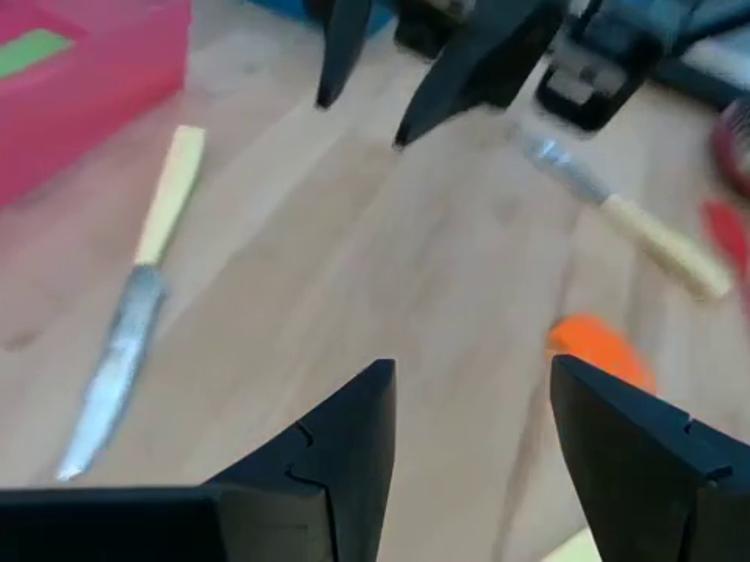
**In the camera view, does sliding the red utensil at (722, 219) toward the green utensil at (28, 44) mean moving it right or left?**
left

**Which would survive longer if the image were gradually cropped from the left: the green utensil at (28, 44) or the red utensil at (722, 219)?**
the red utensil

**If you rotated this photo by 180 degrees, would the green utensil at (28, 44) be the lower of the two, compared with the red utensil at (722, 219)?**
yes

